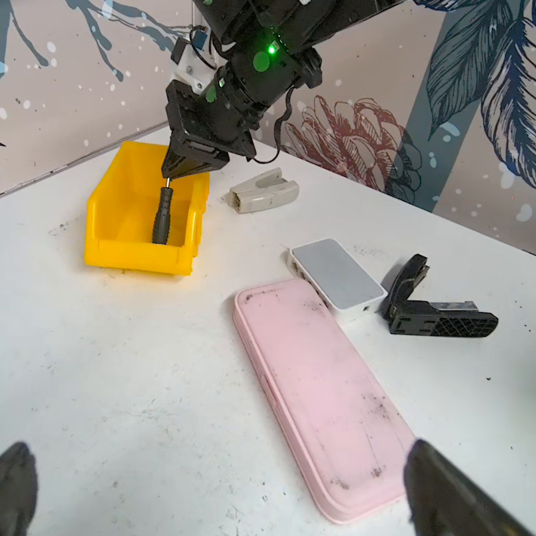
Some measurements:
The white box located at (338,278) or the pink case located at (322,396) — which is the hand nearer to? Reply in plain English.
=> Pretty sure it's the pink case.
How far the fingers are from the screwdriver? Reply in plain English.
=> 0.370 m.
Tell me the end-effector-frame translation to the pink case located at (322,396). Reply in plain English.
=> The fingertips will meet the pink case located at (322,396) after a gripper-frame move of 0.090 m right, 0.158 m down and 0.162 m forward.
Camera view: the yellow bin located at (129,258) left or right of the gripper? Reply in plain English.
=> I'm going with left.
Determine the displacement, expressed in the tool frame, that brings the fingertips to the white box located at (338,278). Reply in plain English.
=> Go 0.143 m right, 0.138 m down and 0.301 m forward.
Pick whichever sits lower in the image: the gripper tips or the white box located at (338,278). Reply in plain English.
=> The gripper tips are lower in the image.
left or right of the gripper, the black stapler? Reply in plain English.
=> For the black stapler, it's right.
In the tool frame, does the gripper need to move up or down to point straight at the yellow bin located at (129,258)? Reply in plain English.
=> You'd move down.
